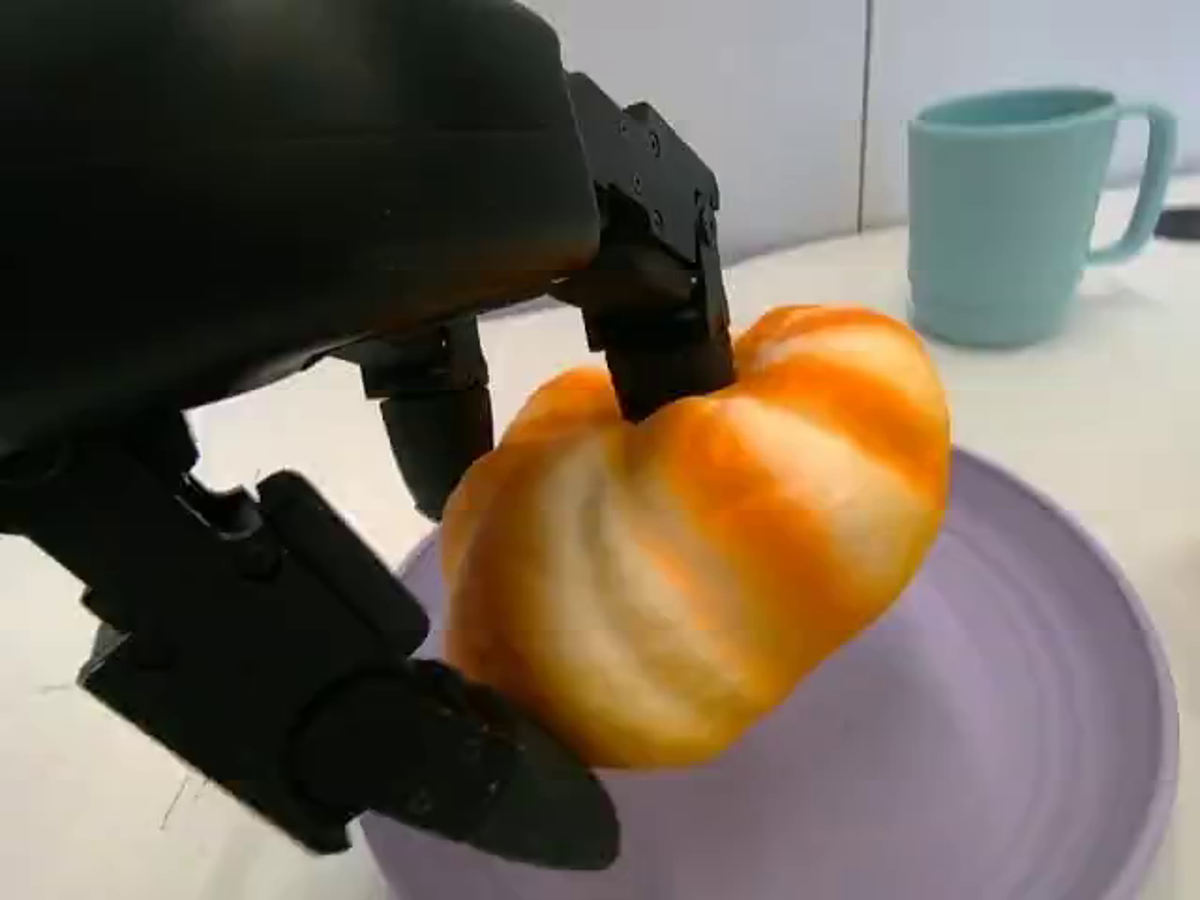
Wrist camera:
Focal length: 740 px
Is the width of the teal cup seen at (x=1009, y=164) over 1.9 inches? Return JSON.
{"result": true}
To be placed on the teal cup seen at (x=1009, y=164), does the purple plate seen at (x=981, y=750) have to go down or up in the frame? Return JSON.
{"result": "up"}
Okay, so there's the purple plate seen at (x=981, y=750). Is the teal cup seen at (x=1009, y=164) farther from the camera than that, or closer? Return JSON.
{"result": "farther"}
